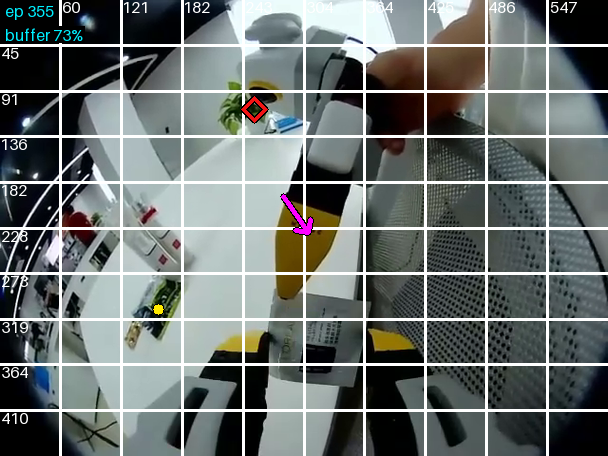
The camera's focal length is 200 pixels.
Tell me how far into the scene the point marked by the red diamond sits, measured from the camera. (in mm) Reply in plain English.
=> It's 855 millimetres away.
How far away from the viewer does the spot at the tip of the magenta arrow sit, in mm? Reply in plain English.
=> Around 90 millimetres.
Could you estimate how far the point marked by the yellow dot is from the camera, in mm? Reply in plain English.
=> Close to 262 millimetres.
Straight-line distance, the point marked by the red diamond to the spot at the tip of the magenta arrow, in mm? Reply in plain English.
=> It's about 1069 millimetres.
